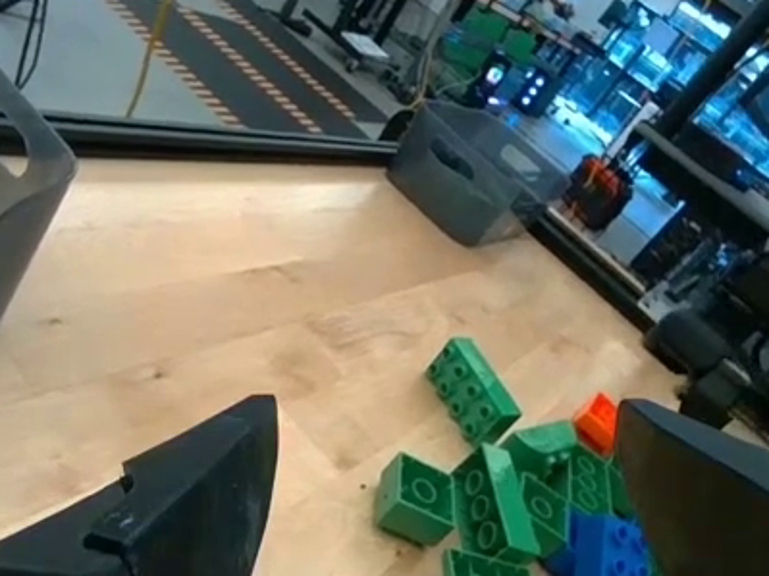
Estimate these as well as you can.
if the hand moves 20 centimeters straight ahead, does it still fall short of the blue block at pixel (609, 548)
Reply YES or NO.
NO

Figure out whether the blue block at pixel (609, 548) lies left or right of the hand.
right

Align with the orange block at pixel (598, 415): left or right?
right

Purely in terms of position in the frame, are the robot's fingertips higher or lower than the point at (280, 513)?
higher

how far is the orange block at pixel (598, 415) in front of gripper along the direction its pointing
31.0 centimeters

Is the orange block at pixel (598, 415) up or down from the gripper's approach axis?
down

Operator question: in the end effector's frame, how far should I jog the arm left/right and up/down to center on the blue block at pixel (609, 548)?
right by 10.2 centimeters and down by 15.9 centimeters

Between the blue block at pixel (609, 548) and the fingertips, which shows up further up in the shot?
the fingertips

